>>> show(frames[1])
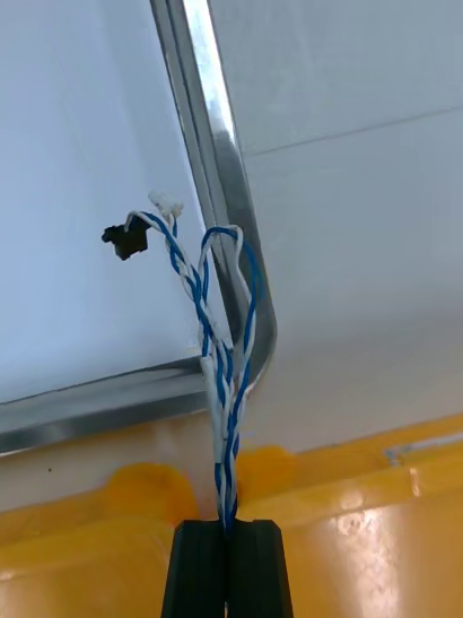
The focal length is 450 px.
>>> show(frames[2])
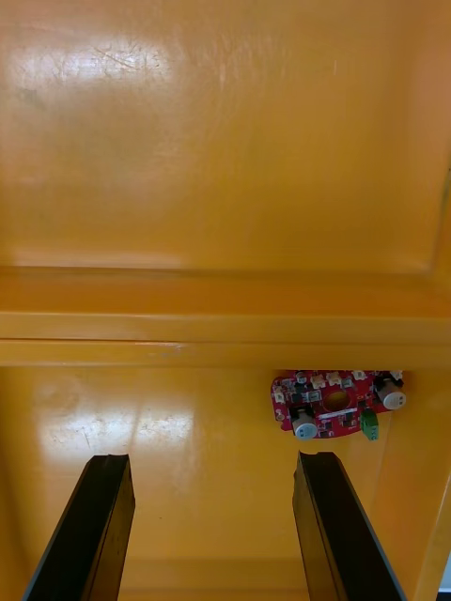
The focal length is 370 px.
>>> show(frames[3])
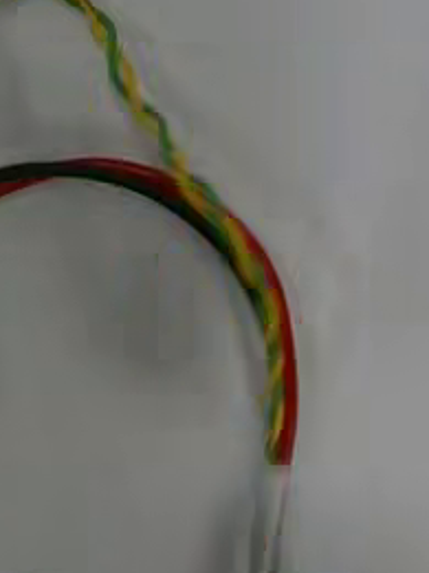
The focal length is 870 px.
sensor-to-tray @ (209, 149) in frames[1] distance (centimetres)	20.6
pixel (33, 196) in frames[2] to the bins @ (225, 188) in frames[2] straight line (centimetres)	11.8
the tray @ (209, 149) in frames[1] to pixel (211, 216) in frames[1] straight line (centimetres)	3.5
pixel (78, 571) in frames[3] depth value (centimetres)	13.9
